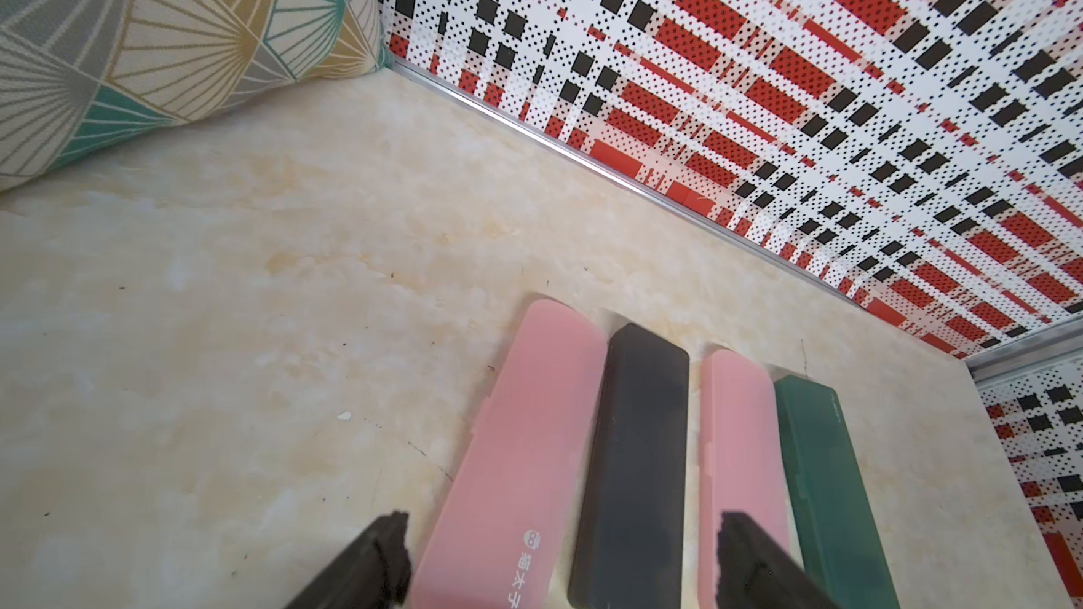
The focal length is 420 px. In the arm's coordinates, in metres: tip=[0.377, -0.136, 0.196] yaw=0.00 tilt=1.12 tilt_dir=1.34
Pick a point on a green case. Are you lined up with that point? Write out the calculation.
Green case: pixel (846, 568)
Going straight down, the gripper lands at: (423, 576)
Offset right in the picture: about 0.324 m
Offset up in the picture: about 0.009 m
Picture right, in the arm's axes = (cos(yaw), sin(yaw)) = (cos(0.00), sin(0.00)) = (1.000, 0.000)
Picture up, in the arm's axes = (-sin(yaw), cos(yaw)) = (0.000, 1.000)
Move = offset right * picture right + offset up * picture up = 0.324 * (1.000, 0.000) + 0.009 * (0.000, 1.000) = (0.324, 0.009) m
Goal = tip + move = (0.377, -0.136) + (0.324, 0.009) = (0.701, -0.127) m
Distance to move = sqrt(0.324^2 + 0.009^2) = 0.324 m
Lined up (within 0.02 m)? 0.324 >= 0.02, so no
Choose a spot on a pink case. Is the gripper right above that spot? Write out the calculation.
Pink case: pixel (489, 557)
Going straight down, the gripper lands at: (423, 576)
Offset right in the picture: about 0.035 m
Offset up in the picture: about 0.009 m
Picture right, in the arm's axes = (cos(yaw), sin(yaw)) = (cos(0.00), sin(0.00)) = (1.000, 0.000)
Picture up, in the arm's axes = (-sin(yaw), cos(yaw)) = (0.000, 1.000)
Move = offset right * picture right + offset up * picture up = 0.035 * (1.000, 0.000) + 0.009 * (0.000, 1.000) = (0.035, 0.009) m
Goal = tip + move = (0.377, -0.136) + (0.035, 0.009) = (0.412, -0.127) m
Distance to move = sqrt(0.035^2 + 0.009^2) = 0.036 m
Lined up (within 0.02 m)? 0.036 >= 0.02, so no
